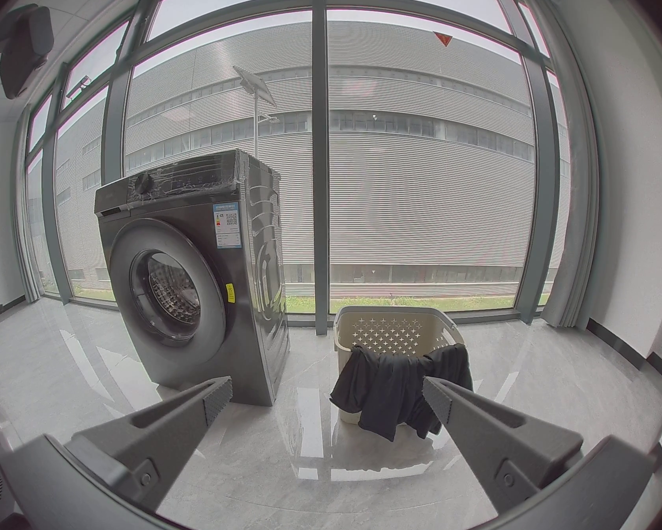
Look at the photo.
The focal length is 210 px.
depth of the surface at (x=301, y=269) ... 1.161 m
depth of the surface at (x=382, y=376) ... 0.453 m
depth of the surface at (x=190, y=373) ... 0.589 m
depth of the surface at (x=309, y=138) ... 0.976 m
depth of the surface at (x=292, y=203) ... 1.064 m
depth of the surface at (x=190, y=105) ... 0.894 m
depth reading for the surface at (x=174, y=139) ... 0.950 m
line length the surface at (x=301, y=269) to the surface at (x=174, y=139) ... 1.156 m
